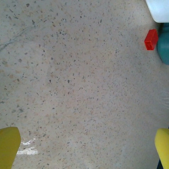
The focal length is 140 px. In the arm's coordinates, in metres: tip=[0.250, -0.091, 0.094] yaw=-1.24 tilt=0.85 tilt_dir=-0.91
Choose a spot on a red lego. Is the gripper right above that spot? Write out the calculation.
Red lego: at (151, 39)
Where the gripper would land: (31, 103)
Offset right in the picture ≈ 0.284 m
Offset up in the picture ≈ 0.084 m
Picture right, in the arm's axes = (cos(yaw), sin(yaw)) = (cos(-1.24), sin(-1.24)) = (0.325, -0.946)
Picture up, in the arm's axes = (-sin(yaw), cos(yaw)) = (0.946, 0.325)
Move = offset right * picture right + offset up * picture up = 0.284 * (0.325, -0.946) + 0.084 * (0.946, 0.325) = (0.172, -0.241) m
New position = tip + move = (0.250, -0.091) + (0.172, -0.241) = (0.422, -0.332) m
Distance to move = sqrt(0.172^2 + (-0.241)^2) = 0.296 m
Lined up (within 0.02 m)? 0.296 >= 0.02, so no
